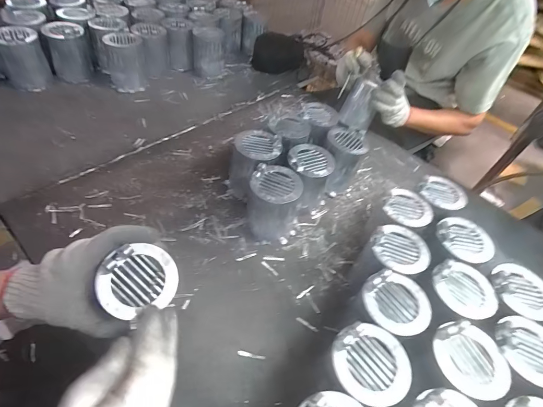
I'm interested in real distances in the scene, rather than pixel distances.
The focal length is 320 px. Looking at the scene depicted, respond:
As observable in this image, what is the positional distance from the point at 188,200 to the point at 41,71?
0.484 metres

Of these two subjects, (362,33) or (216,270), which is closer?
(216,270)

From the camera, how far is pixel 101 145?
2.222ft

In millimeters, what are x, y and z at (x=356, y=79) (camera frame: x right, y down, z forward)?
(218, -318, 819)

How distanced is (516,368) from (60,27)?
1052mm

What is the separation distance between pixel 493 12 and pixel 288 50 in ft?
1.747

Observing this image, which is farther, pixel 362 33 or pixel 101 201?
pixel 362 33

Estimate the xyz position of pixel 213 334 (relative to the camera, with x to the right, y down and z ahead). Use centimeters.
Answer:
(-8.4, 18.9, 46.5)

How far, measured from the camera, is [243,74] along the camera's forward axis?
101.9cm

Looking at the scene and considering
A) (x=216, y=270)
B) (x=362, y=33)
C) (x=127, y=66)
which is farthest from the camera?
(x=362, y=33)

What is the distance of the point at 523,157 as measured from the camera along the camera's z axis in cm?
137.5

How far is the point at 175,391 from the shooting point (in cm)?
40.8

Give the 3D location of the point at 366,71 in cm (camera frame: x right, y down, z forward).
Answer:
(25.1, -34.7, 84.5)

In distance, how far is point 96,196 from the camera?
58.1 centimetres

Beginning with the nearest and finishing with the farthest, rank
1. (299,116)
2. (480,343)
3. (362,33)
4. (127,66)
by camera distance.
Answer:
1. (480,343)
2. (299,116)
3. (127,66)
4. (362,33)

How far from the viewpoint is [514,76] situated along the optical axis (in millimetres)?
1156

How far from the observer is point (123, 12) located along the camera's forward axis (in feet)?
3.044

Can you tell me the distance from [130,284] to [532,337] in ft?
1.653

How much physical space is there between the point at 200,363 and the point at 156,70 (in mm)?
708

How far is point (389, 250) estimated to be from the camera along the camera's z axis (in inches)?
18.63

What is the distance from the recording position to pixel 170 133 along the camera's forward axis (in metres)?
0.747

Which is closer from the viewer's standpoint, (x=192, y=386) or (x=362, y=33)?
(x=192, y=386)

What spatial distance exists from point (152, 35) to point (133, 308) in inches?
31.02
